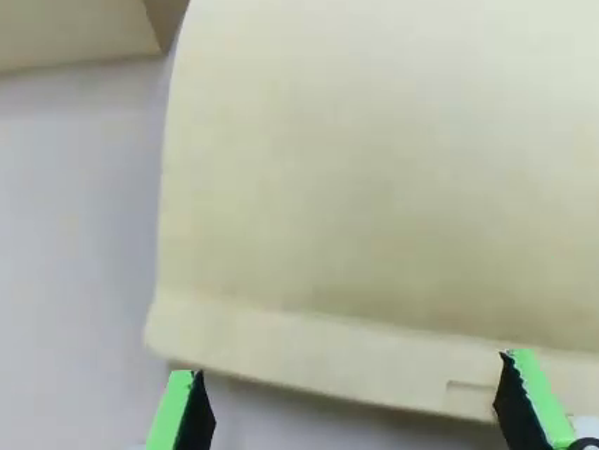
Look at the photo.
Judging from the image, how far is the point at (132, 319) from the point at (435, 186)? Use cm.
Approximately 14.0cm.

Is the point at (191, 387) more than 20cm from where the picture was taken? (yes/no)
No.

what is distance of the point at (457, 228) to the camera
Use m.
Approximately 0.145m.

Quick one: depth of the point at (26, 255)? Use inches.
Approximately 9.1in.

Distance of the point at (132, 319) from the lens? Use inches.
Approximately 8.3in.

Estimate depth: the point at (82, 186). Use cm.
Approximately 24.8cm.

